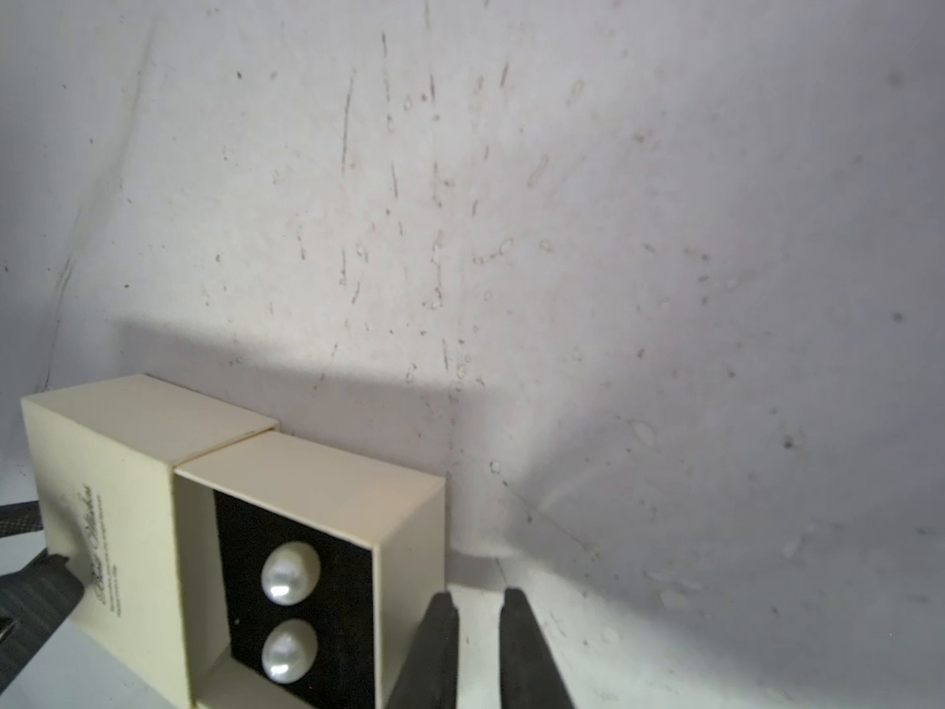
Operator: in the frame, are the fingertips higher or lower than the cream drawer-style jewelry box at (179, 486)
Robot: lower
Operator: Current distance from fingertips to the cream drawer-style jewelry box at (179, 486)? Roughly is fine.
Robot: about 9 cm
